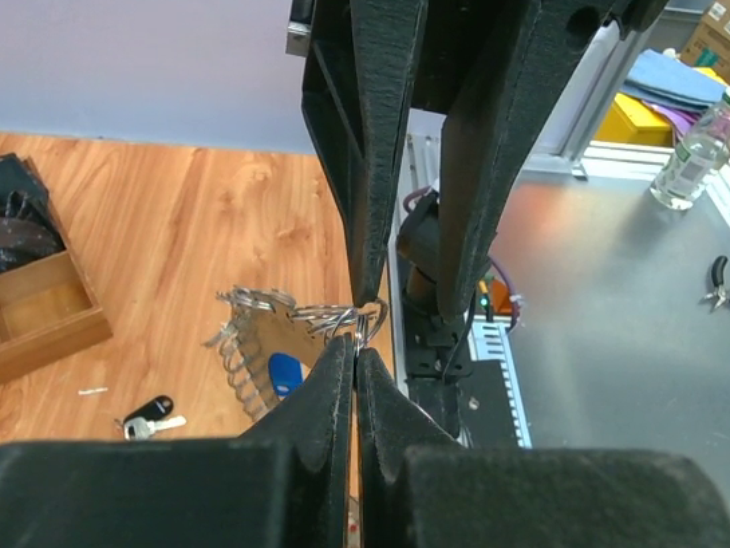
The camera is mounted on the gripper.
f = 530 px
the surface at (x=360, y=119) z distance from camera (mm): 142
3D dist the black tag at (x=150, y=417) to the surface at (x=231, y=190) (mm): 321
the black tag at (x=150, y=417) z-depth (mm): 478
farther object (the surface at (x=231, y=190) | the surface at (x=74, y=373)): surface at (x=231, y=190)
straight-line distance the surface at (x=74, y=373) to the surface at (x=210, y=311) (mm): 144
